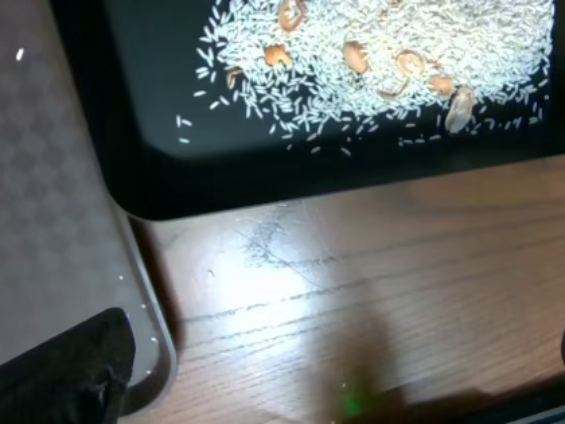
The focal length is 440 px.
Give the lateral move that would center the gripper on the black tray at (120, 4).
0.119 m to the left.
Would the jaws have to travel up or down in the wrist-cam image to be aimed directly at the black tray?
Up.
Going 0.1 m along the direction the fingers point: short of the black tray still? Return a boolean.
True
